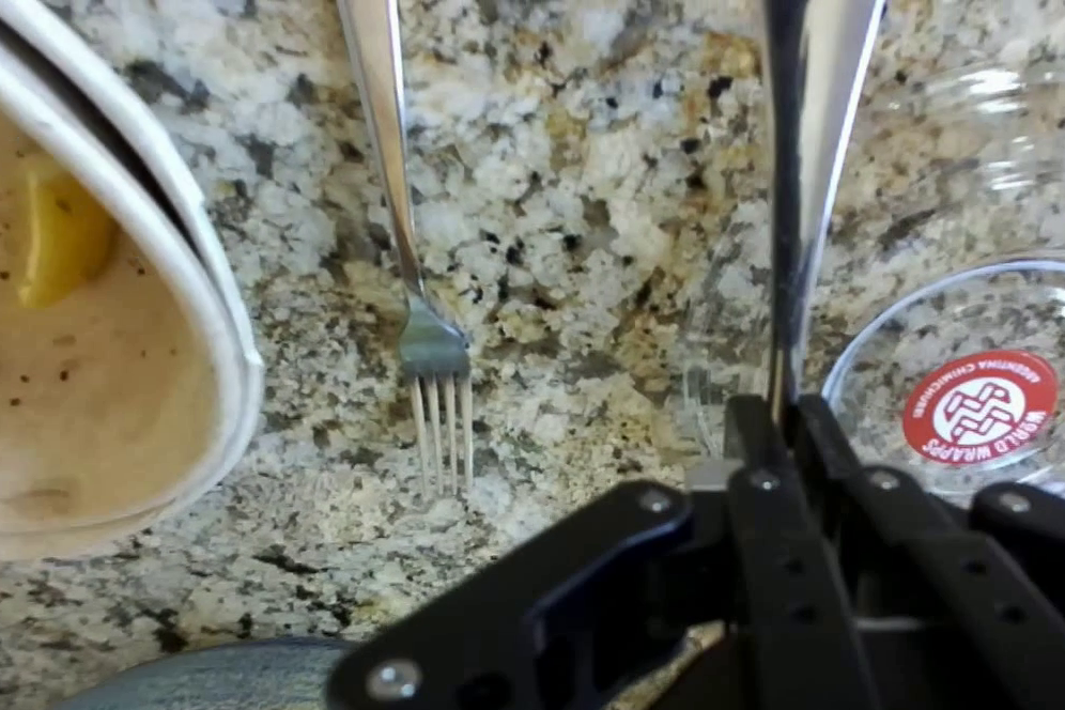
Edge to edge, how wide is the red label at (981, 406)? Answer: Best guess: 0.053 meters.
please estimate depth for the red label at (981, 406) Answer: That's 0.271 meters.
